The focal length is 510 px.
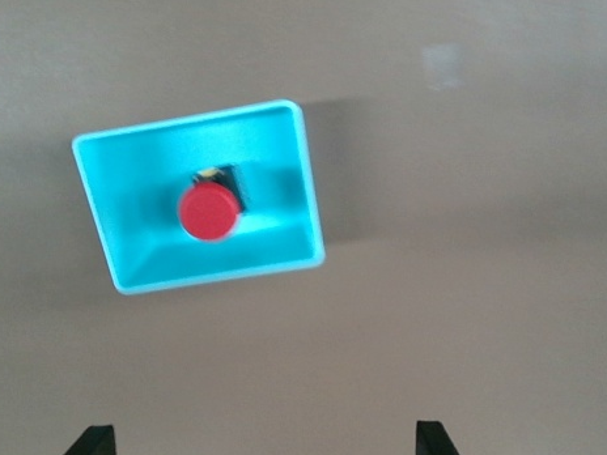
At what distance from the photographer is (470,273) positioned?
41.7cm

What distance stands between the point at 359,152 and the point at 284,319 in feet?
0.499

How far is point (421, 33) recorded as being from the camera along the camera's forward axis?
364mm

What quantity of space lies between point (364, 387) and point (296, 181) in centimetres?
19.5

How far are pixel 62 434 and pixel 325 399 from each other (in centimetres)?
24.5

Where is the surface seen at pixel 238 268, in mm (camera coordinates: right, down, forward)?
(-45, 28, 348)

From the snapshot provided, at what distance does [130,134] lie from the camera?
0.332 meters

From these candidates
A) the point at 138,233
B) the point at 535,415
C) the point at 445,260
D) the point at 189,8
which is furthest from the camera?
the point at 535,415

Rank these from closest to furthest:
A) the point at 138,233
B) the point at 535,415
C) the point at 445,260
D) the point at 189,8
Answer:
the point at 189,8 < the point at 138,233 < the point at 445,260 < the point at 535,415

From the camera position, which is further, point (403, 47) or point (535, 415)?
point (535, 415)

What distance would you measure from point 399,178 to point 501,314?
150 mm

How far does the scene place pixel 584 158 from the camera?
391 mm

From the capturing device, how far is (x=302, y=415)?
45.4 centimetres

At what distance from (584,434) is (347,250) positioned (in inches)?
11.47

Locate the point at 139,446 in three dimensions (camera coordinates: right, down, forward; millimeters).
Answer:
(-153, 204, 461)

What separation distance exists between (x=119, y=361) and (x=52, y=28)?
0.270 metres

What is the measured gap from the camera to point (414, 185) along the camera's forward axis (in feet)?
1.298

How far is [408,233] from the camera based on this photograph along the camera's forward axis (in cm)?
40.7

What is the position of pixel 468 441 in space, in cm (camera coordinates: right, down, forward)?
(15.4, 19.9, 46.5)

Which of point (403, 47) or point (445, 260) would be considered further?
point (445, 260)

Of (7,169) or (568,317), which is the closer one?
(7,169)

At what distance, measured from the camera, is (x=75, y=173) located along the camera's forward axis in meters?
0.389

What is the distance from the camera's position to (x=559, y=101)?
37.9 centimetres
